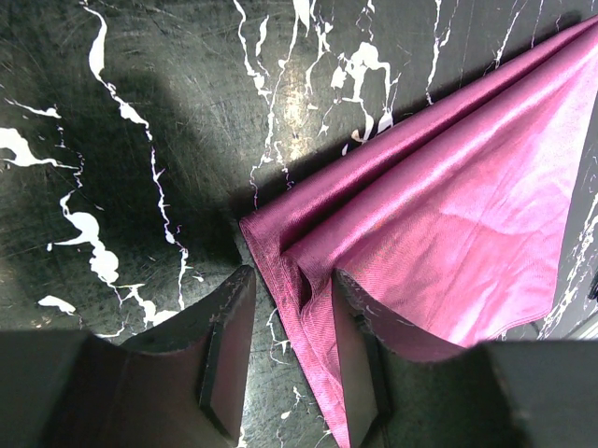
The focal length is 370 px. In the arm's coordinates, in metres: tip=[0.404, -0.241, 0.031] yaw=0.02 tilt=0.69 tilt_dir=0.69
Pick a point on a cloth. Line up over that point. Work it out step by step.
Cloth: pixel (443, 215)
Spot straight below the gripper: (284, 264)
Error right in the picture: about 0.109 m
Error up in the picture: about -0.003 m
Picture right, in the arm's axes = (cos(yaw), sin(yaw)) = (cos(0.02), sin(0.02)) = (1.000, 0.020)
Picture up, in the arm's axes = (-sin(yaw), cos(yaw)) = (-0.020, 1.000)
Move = error right * picture right + error up * picture up = 0.109 * (1.000, 0.020) + (-0.003) * (-0.020, 1.000) = (0.109, -0.001) m
Goal = tip + move = (0.404, -0.241) + (0.109, -0.001) = (0.513, -0.242) m
Length of the move = sqrt(0.109^2 + (-0.001)^2) = 0.109 m
Lined up before the move (within 0.02 m)? 0.109 >= 0.02, so no
